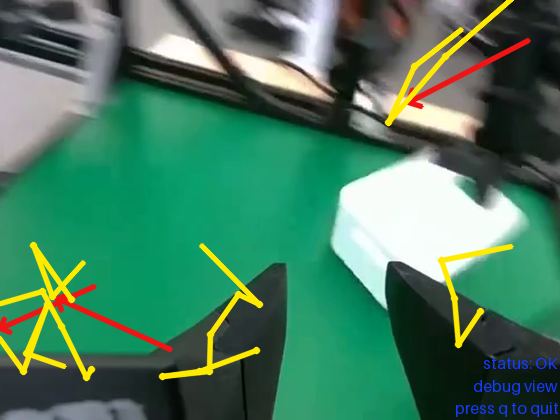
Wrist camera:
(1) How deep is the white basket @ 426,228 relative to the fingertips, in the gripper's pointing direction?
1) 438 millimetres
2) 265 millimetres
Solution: 2
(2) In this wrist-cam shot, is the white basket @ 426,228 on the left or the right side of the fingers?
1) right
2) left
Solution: 1
